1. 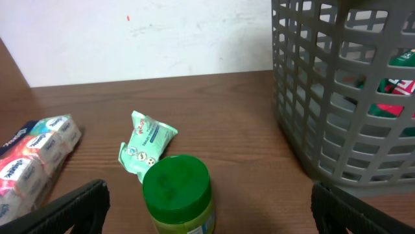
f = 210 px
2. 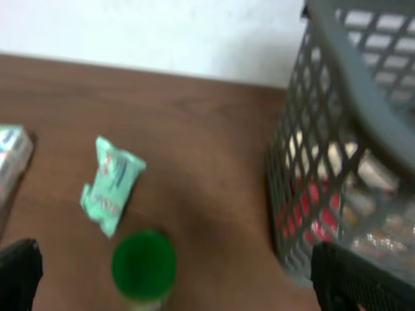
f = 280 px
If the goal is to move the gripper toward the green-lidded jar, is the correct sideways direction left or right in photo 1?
left

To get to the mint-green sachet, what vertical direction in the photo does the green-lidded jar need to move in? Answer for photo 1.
up

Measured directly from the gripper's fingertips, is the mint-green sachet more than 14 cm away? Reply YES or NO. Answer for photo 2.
YES

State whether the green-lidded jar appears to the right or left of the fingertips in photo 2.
left

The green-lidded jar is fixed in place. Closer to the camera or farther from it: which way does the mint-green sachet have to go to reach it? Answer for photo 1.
closer

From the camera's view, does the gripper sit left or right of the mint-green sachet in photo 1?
right

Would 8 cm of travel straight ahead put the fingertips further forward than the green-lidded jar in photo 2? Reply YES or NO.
NO

